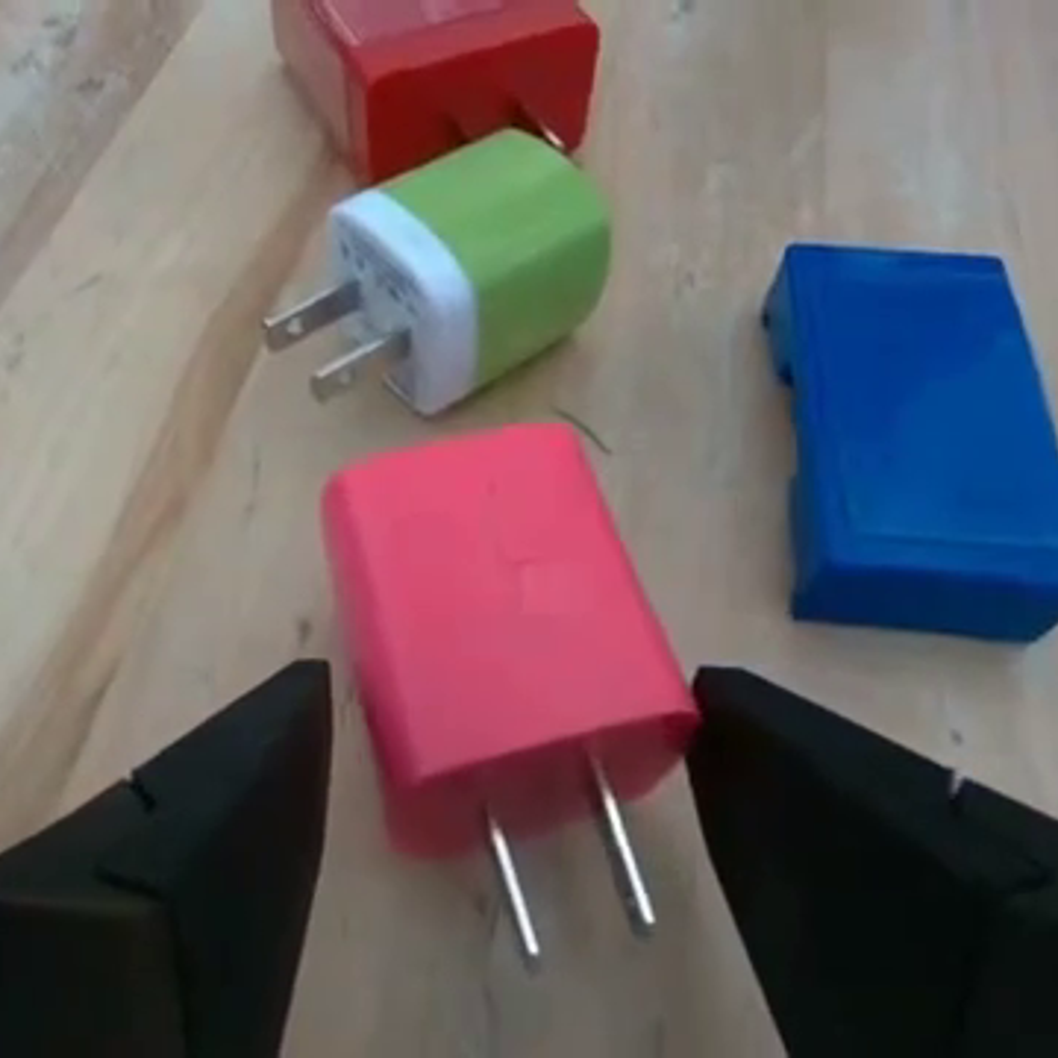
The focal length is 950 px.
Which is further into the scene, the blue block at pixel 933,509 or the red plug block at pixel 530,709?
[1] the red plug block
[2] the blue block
2

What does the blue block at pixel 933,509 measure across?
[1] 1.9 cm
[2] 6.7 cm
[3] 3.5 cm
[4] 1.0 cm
3

